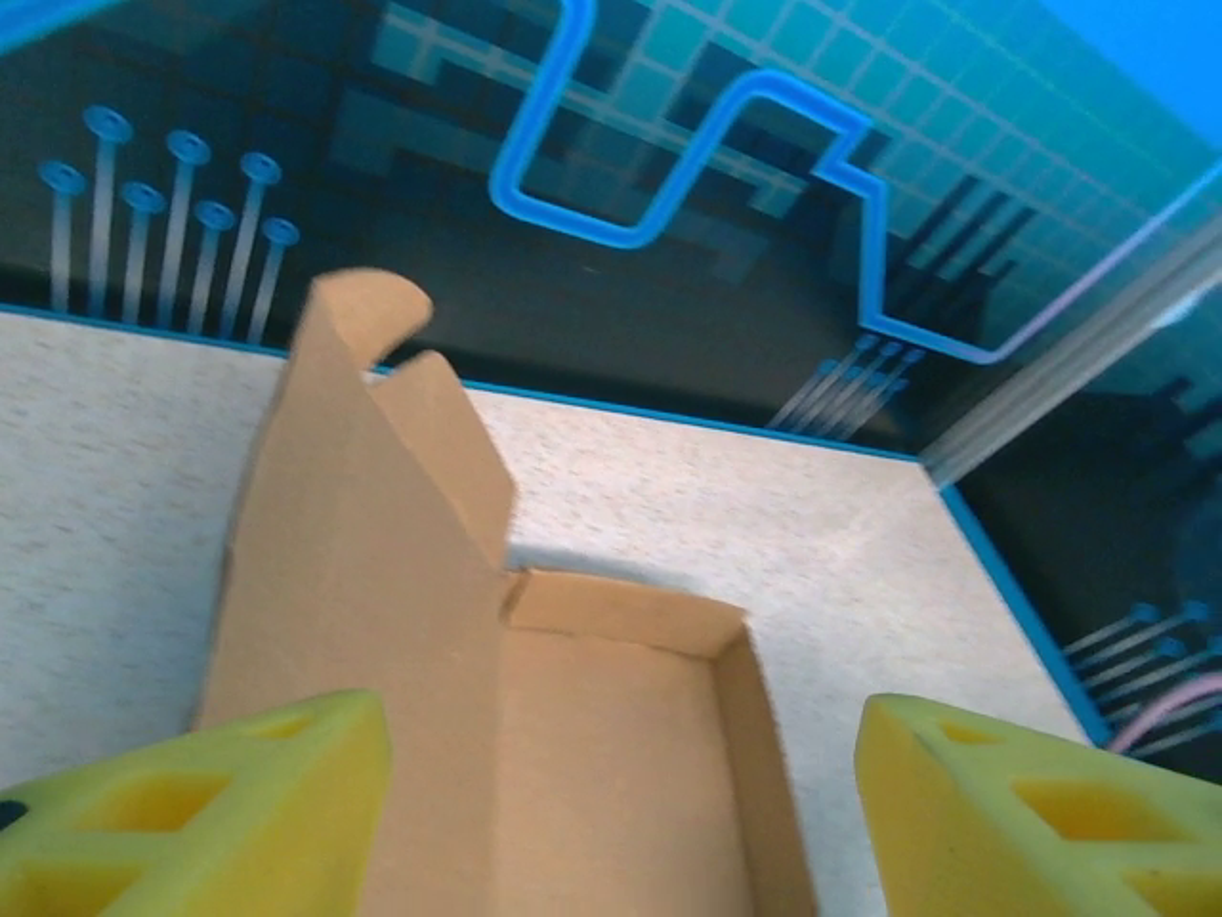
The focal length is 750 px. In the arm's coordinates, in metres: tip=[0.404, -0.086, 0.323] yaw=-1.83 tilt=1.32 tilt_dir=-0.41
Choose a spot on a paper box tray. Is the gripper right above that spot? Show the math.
Paper box tray: at (594, 747)
Going straight down, the gripper lands: below the picture
Error right in the picture ≈ 0.152 m
Error up in the picture ≈ 0.157 m
Picture right, in the arm's axes = (cos(yaw), sin(yaw)) = (cos(-1.83), sin(-1.83)) = (-0.256, -0.967)
Picture up, in the arm's axes = (-sin(yaw), cos(yaw)) = (0.967, -0.256)
Move = error right × picture right + error up × picture up = 0.152 × (-0.256, -0.967) + 0.157 × (0.967, -0.256) = (0.113, -0.187) m
Target = tip + move = (0.404, -0.086) + (0.113, -0.187) = (0.517, -0.273) m
Length of the move = √(0.113² + (-0.187)²) = 0.218 m
Lined up (within 0.02 m)? 0.218 ≥ 0.02, so no
